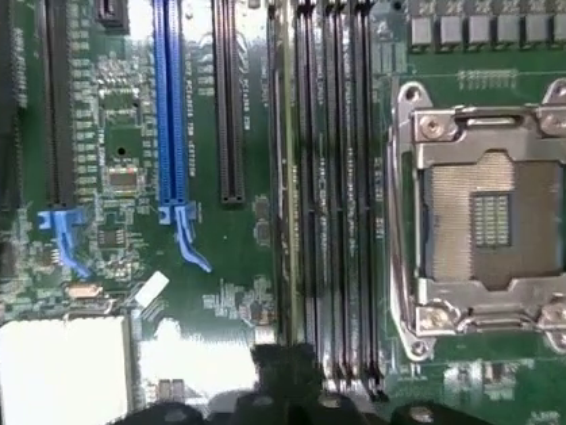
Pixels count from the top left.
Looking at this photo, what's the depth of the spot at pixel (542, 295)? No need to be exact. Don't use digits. Two hundred one millimetres
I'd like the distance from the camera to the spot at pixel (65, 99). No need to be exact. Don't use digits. One hundred eighty-seven millimetres
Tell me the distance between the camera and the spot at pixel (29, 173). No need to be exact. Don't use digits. One hundred eighty-nine millimetres
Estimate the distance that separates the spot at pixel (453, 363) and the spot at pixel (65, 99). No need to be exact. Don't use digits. One hundred seventy-three millimetres
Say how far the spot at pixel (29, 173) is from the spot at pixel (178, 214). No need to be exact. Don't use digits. Sixty millimetres
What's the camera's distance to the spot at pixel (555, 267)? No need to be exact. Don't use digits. Two hundred two millimetres
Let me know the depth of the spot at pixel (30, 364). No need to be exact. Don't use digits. One hundred eighty-nine millimetres
